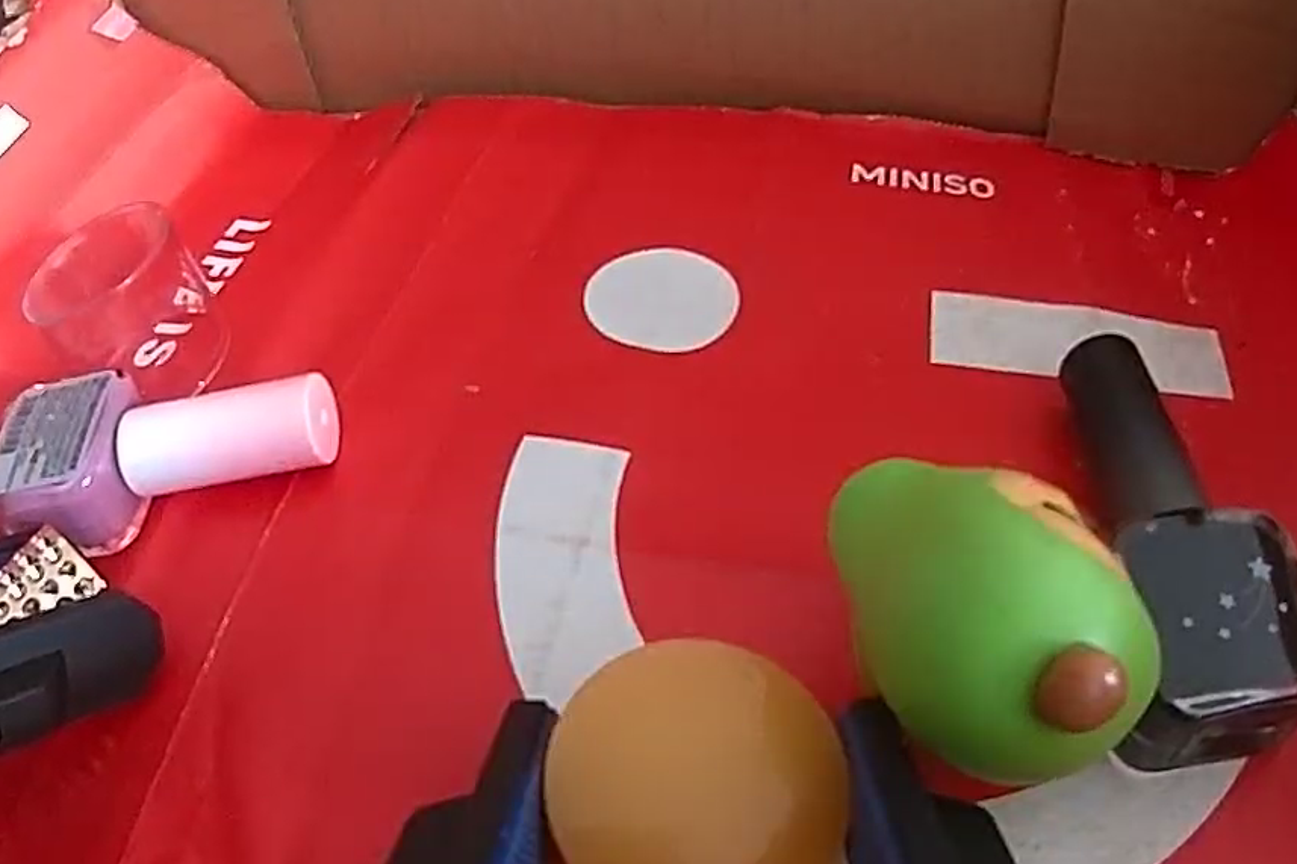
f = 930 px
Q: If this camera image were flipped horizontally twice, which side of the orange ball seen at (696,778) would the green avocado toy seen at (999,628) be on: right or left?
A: Right.
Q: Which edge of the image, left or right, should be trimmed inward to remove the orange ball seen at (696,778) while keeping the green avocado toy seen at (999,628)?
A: Left.
